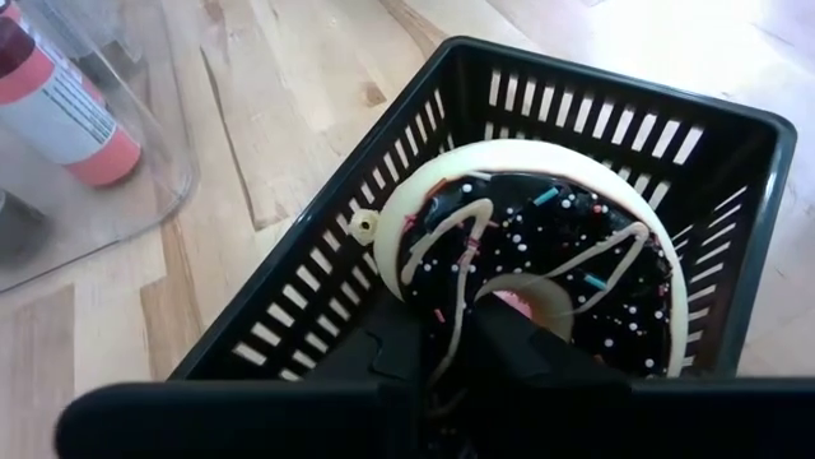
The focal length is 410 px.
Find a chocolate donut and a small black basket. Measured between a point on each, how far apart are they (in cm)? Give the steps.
Chocolate donut: pixel (513, 218), depth ≈ 7.8 cm
Small black basket: pixel (697, 148), depth ≈ 12.8 cm
Offset across the image ≈ 7.5 cm
Depth offset = 12.8 - 7.8 = 5.0 cm
Total distance = √(offset across the image² + depth offset²) = √(7.5² + 5.0²) = 9.0 cm
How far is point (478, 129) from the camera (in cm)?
17.0
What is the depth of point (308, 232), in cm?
12.2
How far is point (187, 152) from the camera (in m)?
0.227
